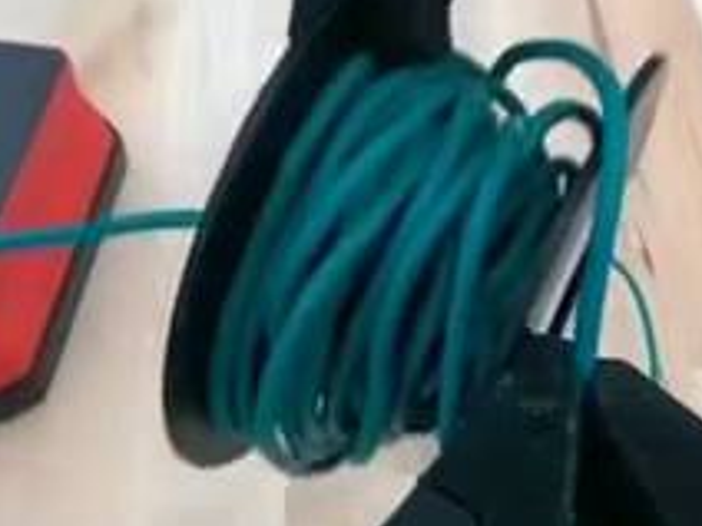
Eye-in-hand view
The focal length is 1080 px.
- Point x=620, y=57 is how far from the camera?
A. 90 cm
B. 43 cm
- B.
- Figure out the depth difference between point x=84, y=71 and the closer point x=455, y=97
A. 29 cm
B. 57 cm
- A.
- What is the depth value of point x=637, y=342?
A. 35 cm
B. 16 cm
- A.
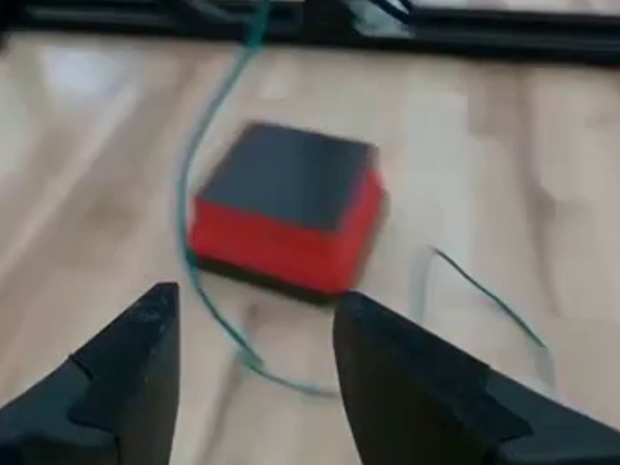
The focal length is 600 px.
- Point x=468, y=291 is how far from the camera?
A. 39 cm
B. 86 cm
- A.
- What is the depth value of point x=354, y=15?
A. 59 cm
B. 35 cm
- A.
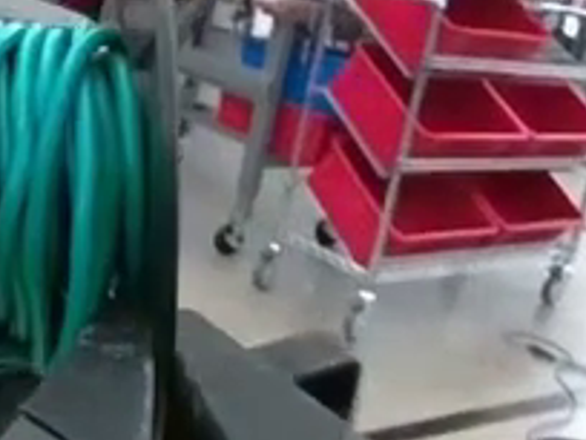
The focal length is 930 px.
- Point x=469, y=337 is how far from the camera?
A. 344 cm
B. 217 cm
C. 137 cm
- A.
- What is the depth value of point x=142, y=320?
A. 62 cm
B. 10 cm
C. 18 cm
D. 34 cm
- B.
